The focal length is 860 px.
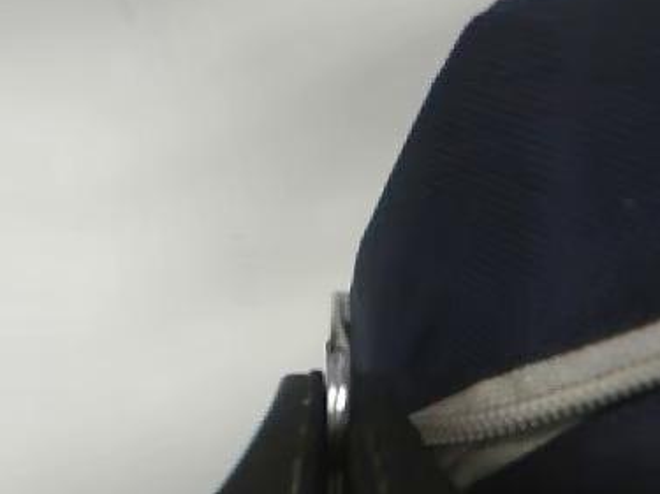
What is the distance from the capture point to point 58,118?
1.460 feet

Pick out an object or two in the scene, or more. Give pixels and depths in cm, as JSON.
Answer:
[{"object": "zipper tape", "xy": [618, 371], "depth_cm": 10.2}]

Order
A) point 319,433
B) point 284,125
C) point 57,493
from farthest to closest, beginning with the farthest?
point 284,125 > point 57,493 > point 319,433

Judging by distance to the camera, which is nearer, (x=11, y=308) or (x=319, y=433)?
(x=319, y=433)

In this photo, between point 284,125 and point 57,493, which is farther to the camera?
point 284,125

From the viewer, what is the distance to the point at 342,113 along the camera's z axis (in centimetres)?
42.6

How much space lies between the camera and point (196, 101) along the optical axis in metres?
0.442

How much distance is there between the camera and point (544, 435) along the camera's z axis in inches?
4.17

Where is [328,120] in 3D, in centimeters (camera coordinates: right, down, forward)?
(-0.1, -6.2, 42.5)

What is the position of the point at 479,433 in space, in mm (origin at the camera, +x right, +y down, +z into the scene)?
(19, 23, 108)

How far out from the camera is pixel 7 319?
15.01 inches

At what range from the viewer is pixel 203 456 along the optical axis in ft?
1.105

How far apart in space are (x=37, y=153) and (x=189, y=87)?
8.3 centimetres

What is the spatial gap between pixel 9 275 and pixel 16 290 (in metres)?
0.010

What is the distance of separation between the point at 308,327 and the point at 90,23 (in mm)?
234

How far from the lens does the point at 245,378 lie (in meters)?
0.353

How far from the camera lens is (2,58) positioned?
475 millimetres
